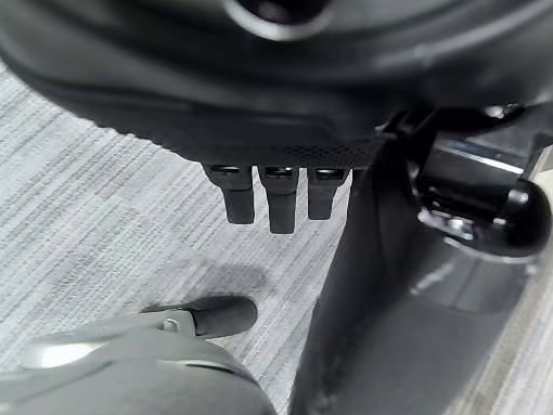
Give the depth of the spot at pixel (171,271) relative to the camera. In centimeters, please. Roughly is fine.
The camera is separated from the spot at pixel (171,271) by 60cm.

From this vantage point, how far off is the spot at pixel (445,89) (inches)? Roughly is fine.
The spot at pixel (445,89) sits 2in from the camera.

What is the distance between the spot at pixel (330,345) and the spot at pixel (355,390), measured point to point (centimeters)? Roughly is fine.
Taking depth into account, the spot at pixel (330,345) and the spot at pixel (355,390) are 1cm apart.

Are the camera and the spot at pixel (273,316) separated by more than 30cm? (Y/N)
Y

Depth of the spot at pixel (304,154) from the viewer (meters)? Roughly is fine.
The spot at pixel (304,154) sits 0.08m from the camera.

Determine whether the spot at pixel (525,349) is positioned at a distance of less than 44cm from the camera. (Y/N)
N

